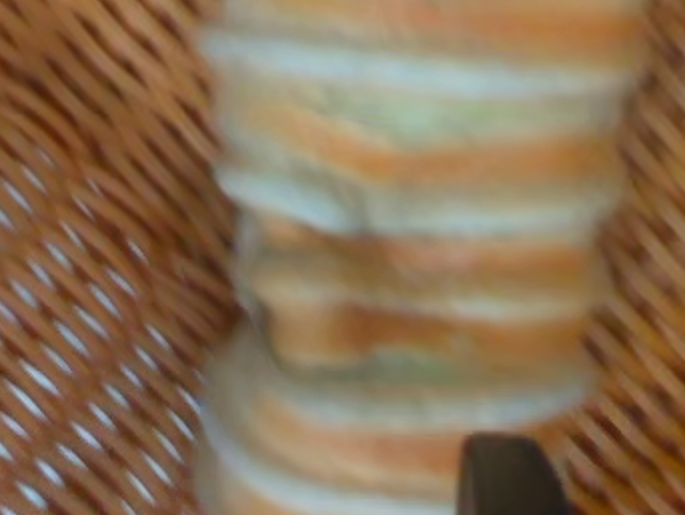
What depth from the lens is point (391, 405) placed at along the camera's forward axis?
0.18 meters

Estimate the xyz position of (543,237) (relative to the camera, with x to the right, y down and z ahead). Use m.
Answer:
(0.028, -0.003, 0.176)

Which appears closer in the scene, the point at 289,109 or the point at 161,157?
the point at 289,109

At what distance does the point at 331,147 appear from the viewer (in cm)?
17.0

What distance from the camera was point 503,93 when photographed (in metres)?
0.17

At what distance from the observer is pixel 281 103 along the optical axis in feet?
0.56

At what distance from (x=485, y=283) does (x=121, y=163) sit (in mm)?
79

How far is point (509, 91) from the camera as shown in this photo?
16.7cm

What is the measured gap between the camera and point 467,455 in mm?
121

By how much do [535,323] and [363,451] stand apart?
1.23 inches

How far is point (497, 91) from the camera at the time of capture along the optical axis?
166 millimetres

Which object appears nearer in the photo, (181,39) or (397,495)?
(397,495)

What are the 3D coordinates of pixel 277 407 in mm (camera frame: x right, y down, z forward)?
(-10, 22, 182)

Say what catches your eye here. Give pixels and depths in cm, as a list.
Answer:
- bread (431, 133): 16.8 cm

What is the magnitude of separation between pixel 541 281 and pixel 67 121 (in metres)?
0.09

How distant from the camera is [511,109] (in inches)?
6.61

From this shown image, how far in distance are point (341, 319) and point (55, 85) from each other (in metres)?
0.08
